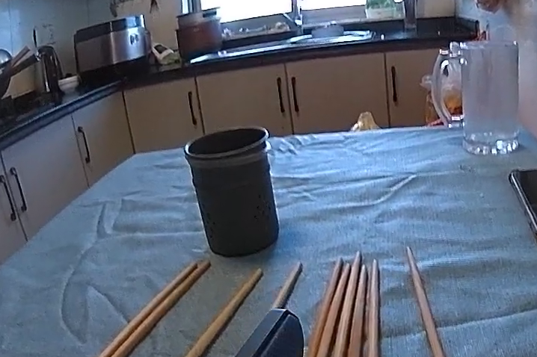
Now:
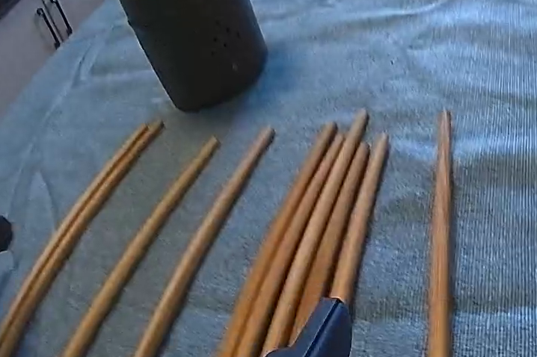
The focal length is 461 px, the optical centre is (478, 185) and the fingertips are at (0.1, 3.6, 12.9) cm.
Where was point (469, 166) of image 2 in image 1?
[427, 271]
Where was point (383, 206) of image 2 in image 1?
[384, 291]
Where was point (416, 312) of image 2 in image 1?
[415, 330]
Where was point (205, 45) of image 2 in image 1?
[250, 213]
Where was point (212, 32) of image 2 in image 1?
[256, 202]
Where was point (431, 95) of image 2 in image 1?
[395, 243]
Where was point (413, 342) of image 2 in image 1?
[417, 341]
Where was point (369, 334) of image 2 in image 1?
[392, 343]
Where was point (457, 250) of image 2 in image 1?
[430, 304]
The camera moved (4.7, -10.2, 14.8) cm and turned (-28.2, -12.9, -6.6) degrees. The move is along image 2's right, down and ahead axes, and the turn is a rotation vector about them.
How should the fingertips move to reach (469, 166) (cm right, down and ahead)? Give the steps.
Same point in image 1: (427, 271)
Lens distortion: small
Corrected for the turn = (427, 271) rotated by (28.2, 12.9, 6.6) degrees = (537, 37)
Disparity in y = 37 − 166 = -129 px
Pixels from centre = 37 − 185 = -148 px
Depth = (focal length × move down − pixels from centre × move ahead) ÷ disparity = (461 × (-10.2) − (-148) × 14.8) ÷ (-129) = (-4702.2 − (-2190.4)) ÷ (-129) = -2511.8 ÷ (-129) = 19.5 cm
Right of the camera = (x − centre x) × depth ÷ focal length = (469 − 478) × 19.5 ÷ 461 = -0.4 cm
Down from the camera = (y − centre y) × depth ÷ focal length = (166 − 185) × 19.5 ÷ 461 = -0.8 cm
Offset = (right, down, depth) − fingertips = (-0.4, -0.8, 19.5) − (0.1, 3.6, 12.9) = (-0.5, -4.4, 6.6) cm
Between the fingers? no
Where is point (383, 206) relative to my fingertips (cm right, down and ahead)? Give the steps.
Same point in image 1: (384, 291)
Lens distortion: small
Corrected for the turn = (384, 291) rotated by (28.2, 12.9, 6.6) degrees = (492, 54)
Disparity in y = 54 − 206 = -152 px
Pixels from centre = 54 − 185 = -131 px
Depth = (focal length × move down − pixels from centre × move ahead) ÷ disparity = (461 × (-10.2) − (-131) × 14.8) ÷ (-152) = (-4702.2 − (-1938.8)) ÷ (-152) = -2763.4 ÷ (-152) = 18.2 cm
Right of the camera = (x − centre x) × depth ÷ focal length = (383 − 478) × 18.2 ÷ 461 = -3.8 cm
Down from the camera = (y − centre y) × depth ÷ focal length = (206 − 185) × 18.2 ÷ 461 = 0.8 cm
Offset = (right, down, depth) − fingertips = (-3.8, 0.8, 18.2) − (0.1, 3.6, 12.9) = (-3.9, -2.8, 5.3) cm
Between the fingers? no
